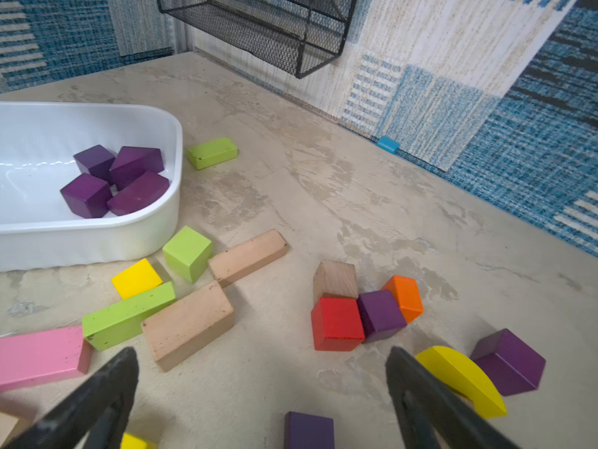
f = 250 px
The purple block at (308, 429) is the target. How far do I shift sideways and vertically to align?
Answer:
1.1 inches right and 3.6 inches down
Compared with the jaws, is the orange block at (403, 286) on the left or the right?
Answer:
Right
fingertips to the red block at (338, 331), forward component along the gripper's axis only?
Answer:
Approx. 2.8 inches
aligned with the red block at (338, 331) within 1 inch? Reply YES or NO.
Answer:
NO
Estimate the camera's range to the purple cube at (507, 359).
Answer:
Approx. 7.4 inches
How should I move, left or right, to get my gripper in line with the purple cube at (507, 359)?
Answer:
Right
